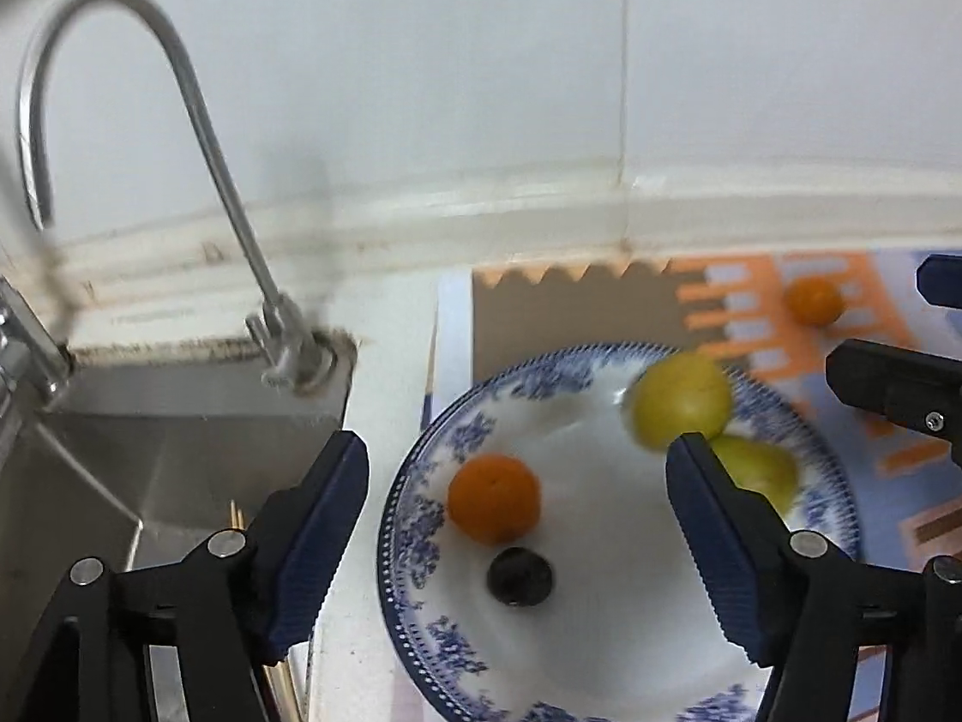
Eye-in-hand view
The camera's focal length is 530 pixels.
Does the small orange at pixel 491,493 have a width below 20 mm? no
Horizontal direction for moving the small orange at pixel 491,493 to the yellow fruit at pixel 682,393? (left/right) right
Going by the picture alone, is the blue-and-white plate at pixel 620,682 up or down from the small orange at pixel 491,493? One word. down
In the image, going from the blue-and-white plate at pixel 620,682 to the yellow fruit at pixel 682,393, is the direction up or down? up
